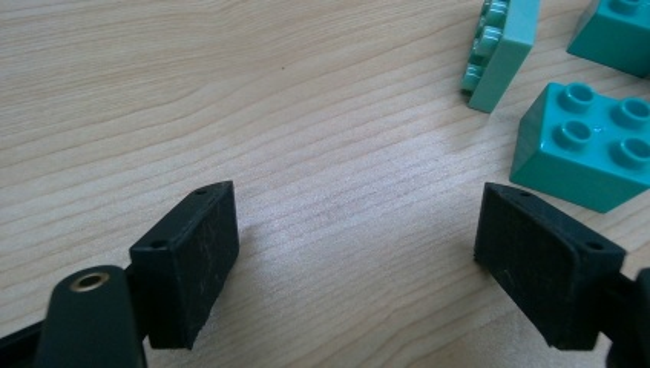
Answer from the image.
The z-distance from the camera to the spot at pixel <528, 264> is 3 inches.
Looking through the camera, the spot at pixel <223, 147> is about 5 inches away.
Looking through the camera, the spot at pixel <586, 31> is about 5 inches away.
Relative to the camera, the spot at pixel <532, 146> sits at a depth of 4 inches.
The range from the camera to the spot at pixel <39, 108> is 5 inches.
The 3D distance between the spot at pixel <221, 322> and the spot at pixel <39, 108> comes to 5 inches.
